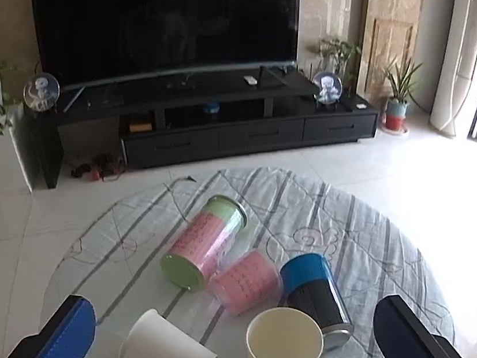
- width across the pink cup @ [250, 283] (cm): 8
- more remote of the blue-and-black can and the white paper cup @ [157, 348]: blue-and-black can
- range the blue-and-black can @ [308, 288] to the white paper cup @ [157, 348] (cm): 18
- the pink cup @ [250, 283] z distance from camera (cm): 41
